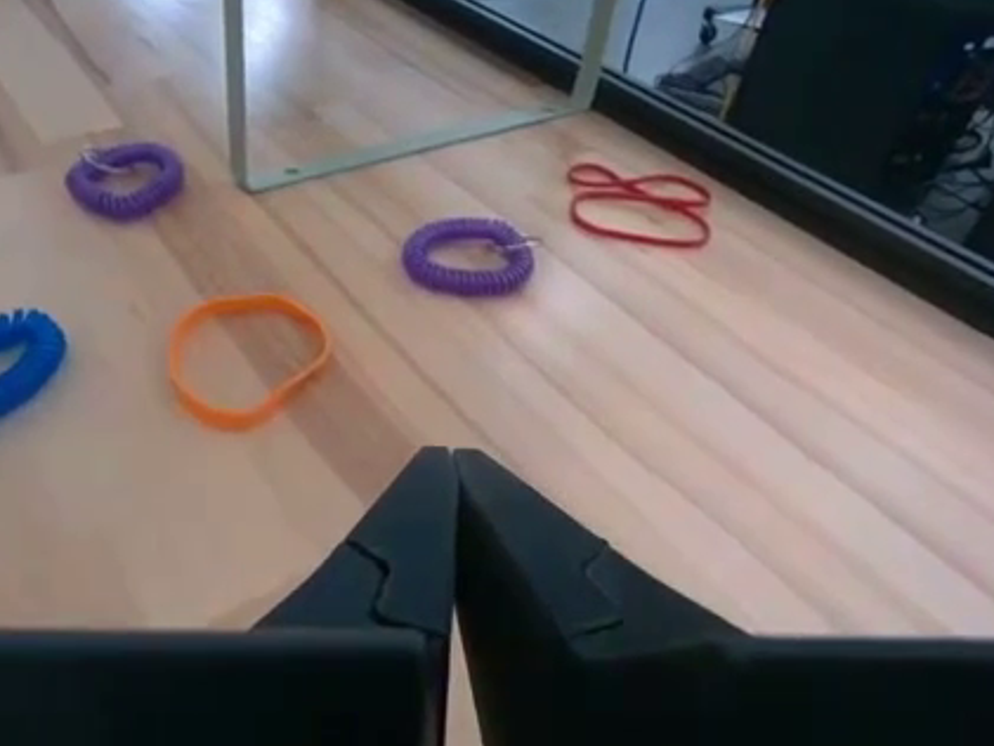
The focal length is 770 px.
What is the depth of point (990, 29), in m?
1.829
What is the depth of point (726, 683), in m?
0.036
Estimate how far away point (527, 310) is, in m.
0.302
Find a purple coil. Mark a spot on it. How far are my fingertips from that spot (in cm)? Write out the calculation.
Where the fingertips would meet: at (463, 477), depth ~ 10.9 cm
Purple coil: at (499, 282), depth ~ 30.4 cm
Ahead = object depth - fingertip depth = 30.4 - 10.9 = 19.5 cm
Right of the fingertips ~ 3.3 cm
Down from the fingertips ~ -4.4 cm
Distance = sqrt(ahead**2 + right**2 + down**2) = sqrt(19.5**2 + 3.3**2 + (-4.4)**2) = 20.3 cm
